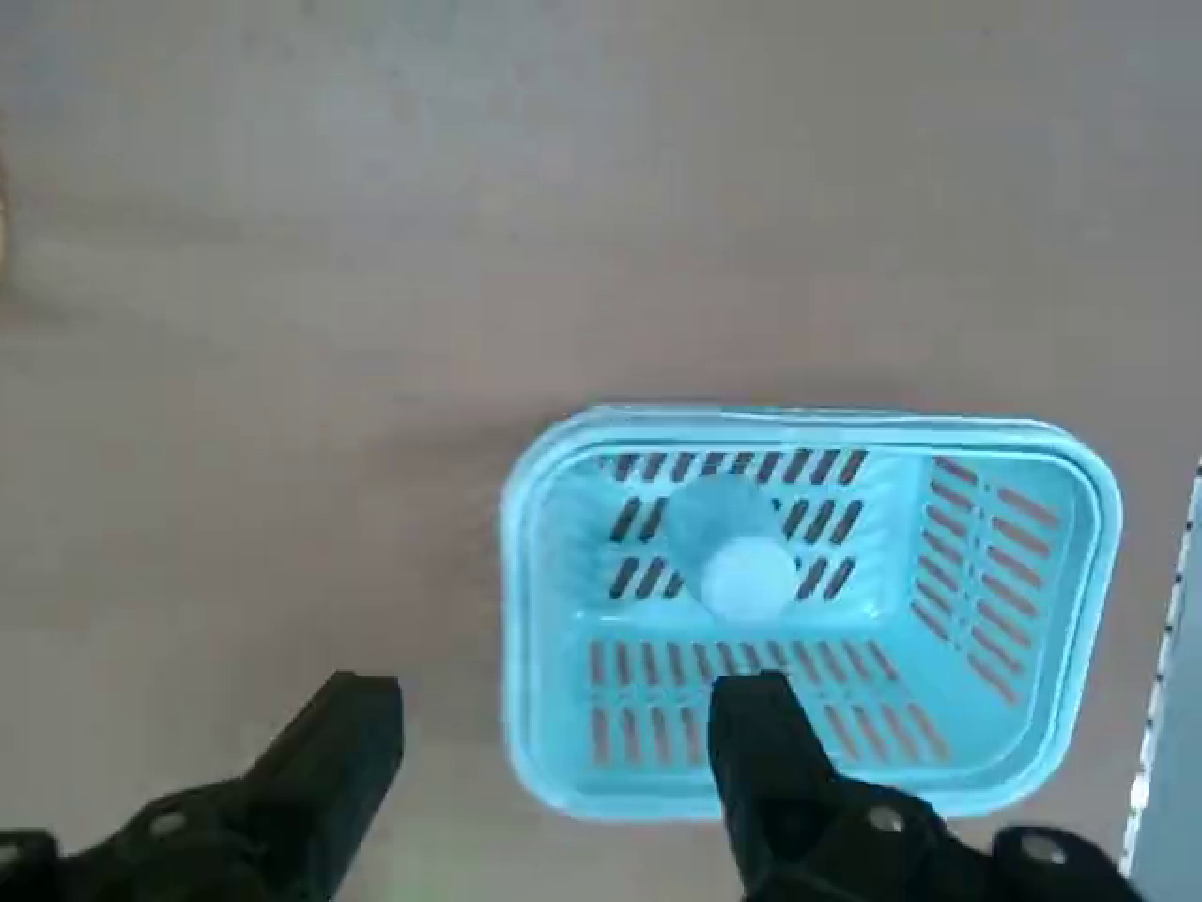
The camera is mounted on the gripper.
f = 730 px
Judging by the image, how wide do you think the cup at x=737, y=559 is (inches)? 2.4 inches
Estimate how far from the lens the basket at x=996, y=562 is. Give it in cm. 39.5 centimetres
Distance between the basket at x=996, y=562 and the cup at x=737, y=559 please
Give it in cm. 14.4 centimetres
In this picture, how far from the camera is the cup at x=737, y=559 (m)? 0.388 metres
